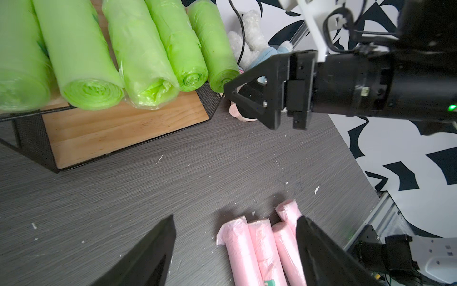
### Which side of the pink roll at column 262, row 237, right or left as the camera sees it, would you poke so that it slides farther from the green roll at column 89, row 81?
Left.

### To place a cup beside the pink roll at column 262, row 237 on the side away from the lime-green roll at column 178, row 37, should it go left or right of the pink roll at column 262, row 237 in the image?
Right.

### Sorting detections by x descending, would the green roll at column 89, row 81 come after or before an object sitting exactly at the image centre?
After.

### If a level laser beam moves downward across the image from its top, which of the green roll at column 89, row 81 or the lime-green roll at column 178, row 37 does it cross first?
The lime-green roll.

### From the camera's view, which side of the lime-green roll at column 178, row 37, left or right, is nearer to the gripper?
Right.

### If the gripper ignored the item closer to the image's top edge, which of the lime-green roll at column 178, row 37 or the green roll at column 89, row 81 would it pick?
The green roll.

